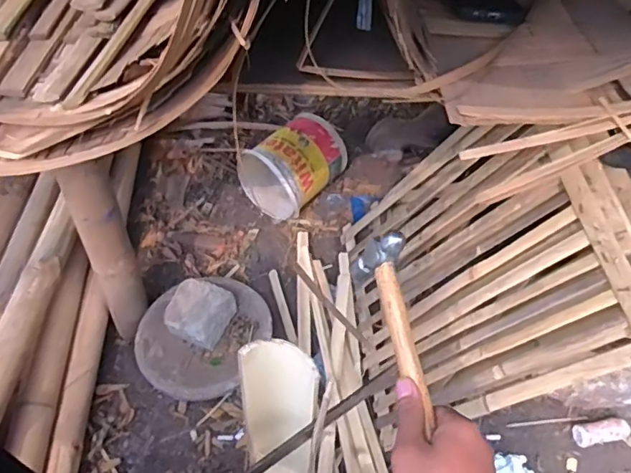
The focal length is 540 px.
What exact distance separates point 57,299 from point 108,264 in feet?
0.477

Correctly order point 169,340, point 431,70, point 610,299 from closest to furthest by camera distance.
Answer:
point 431,70
point 610,299
point 169,340

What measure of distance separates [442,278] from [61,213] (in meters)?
0.701

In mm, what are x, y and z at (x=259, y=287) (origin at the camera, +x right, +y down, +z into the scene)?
(-118, 106, 1125)

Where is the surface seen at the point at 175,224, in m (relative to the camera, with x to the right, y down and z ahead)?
(-0.320, -0.027, 1.222)

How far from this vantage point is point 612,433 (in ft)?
2.983

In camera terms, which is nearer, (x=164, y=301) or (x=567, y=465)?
(x=567, y=465)

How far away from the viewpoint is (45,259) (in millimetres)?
946

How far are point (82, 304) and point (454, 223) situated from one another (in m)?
0.697

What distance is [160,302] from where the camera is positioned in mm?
1031

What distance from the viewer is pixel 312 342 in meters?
1.035

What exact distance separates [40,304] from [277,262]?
0.465m

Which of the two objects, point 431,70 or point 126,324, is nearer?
point 431,70

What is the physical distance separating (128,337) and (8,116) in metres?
0.671

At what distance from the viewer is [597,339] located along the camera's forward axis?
2.205 feet

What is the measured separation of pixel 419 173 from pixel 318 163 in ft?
0.752

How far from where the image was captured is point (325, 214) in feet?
4.105

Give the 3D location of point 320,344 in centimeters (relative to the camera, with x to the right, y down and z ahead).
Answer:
(1.0, 20.6, 102.3)

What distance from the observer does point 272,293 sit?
1111 millimetres

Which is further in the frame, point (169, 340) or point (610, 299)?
point (169, 340)

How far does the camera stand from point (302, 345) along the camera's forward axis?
1.039 meters

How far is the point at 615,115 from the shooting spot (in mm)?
460

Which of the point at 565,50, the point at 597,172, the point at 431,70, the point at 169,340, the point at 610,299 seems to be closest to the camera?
the point at 431,70
